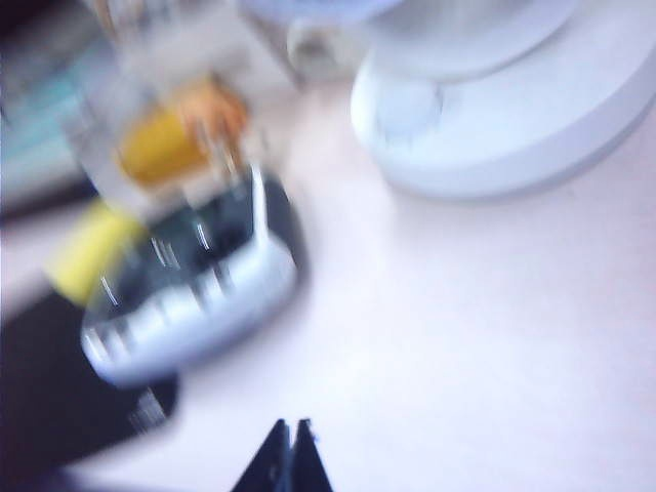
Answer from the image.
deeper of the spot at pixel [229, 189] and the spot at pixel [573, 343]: the spot at pixel [229, 189]
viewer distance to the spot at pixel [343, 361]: 29 centimeters
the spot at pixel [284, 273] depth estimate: 32 centimeters
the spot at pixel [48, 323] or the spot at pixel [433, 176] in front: the spot at pixel [433, 176]
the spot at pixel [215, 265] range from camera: 32 centimeters
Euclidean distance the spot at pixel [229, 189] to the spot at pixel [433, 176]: 18 centimeters
